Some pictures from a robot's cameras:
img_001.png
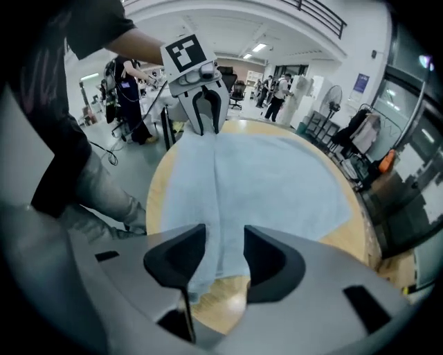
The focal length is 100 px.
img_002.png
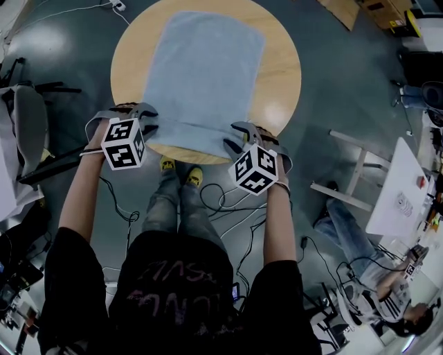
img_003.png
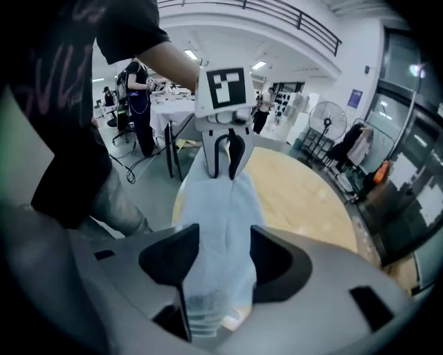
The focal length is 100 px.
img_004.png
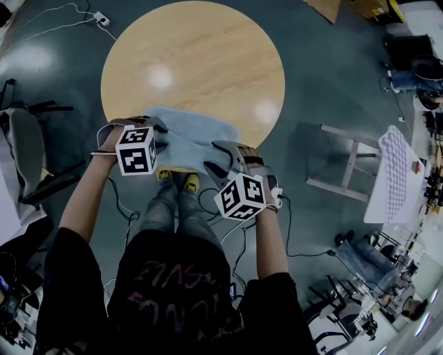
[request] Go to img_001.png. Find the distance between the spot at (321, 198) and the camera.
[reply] Around 18.7 centimeters.
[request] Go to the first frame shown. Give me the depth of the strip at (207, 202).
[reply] The strip at (207, 202) sits about 14.9 centimeters away.
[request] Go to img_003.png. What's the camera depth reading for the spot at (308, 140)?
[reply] The depth is 250.6 centimeters.
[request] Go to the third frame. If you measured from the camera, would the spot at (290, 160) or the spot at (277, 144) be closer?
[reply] The spot at (290, 160) sits closer.
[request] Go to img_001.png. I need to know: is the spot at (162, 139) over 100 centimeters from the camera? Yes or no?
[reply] Yes
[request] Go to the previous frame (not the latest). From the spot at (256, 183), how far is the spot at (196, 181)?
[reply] Best guess: 17.1 centimeters.
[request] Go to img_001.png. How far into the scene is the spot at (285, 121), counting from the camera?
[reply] 307.5 centimeters.
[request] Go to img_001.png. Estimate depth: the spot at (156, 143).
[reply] 142.4 centimeters.
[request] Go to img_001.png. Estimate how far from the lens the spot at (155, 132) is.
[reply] 161.2 centimeters.
